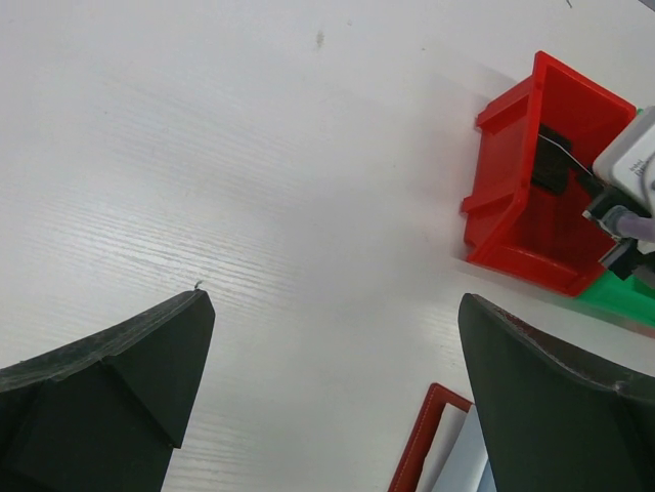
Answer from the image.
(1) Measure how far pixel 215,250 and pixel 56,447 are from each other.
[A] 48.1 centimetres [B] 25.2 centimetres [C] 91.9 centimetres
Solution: [B]
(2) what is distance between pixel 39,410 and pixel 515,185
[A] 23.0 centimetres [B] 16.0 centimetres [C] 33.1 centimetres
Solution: [C]
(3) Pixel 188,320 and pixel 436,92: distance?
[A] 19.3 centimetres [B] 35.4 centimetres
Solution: [B]
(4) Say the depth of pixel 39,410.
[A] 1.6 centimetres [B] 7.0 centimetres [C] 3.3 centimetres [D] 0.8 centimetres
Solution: [B]
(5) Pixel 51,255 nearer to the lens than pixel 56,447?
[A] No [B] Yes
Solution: [A]
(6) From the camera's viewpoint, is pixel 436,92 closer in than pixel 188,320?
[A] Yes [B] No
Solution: [B]
